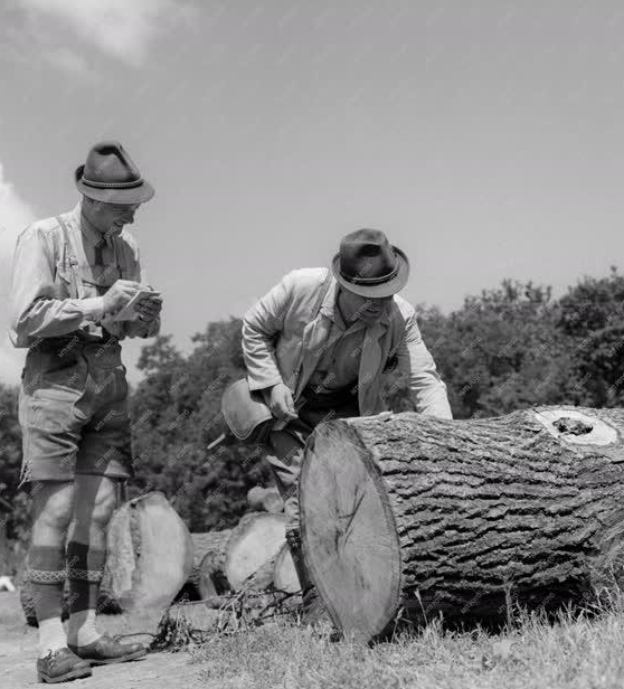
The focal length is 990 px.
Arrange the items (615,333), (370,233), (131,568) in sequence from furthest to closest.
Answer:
(615,333), (131,568), (370,233)

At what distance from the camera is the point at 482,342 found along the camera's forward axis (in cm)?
4367

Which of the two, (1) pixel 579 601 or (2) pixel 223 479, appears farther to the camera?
(2) pixel 223 479

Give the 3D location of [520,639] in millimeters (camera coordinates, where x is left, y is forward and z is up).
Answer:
(-821, 3871, -1159)

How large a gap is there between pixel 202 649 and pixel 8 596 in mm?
9362

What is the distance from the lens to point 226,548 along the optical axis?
8532 millimetres

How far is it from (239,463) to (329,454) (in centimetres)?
3104

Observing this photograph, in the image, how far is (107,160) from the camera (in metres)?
5.14

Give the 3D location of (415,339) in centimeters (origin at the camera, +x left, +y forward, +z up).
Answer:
(-58, 557, 3)

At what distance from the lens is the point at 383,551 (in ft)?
13.8

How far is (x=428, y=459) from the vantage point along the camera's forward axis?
4.28 metres

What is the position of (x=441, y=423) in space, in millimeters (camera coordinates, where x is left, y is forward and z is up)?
(-592, 4531, -362)

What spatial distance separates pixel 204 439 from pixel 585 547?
34083 mm

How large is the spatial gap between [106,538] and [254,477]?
29.8m

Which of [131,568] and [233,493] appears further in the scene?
[233,493]

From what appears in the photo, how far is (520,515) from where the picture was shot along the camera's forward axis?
4333 millimetres

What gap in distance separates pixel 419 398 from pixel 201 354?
131 ft

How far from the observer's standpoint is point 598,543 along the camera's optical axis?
4.49m

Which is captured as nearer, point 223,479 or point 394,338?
point 394,338

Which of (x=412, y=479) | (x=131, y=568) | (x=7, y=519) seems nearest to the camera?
(x=412, y=479)

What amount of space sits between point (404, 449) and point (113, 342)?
1.75 meters

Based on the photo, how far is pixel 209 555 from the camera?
29.1ft

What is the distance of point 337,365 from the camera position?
17.7 feet
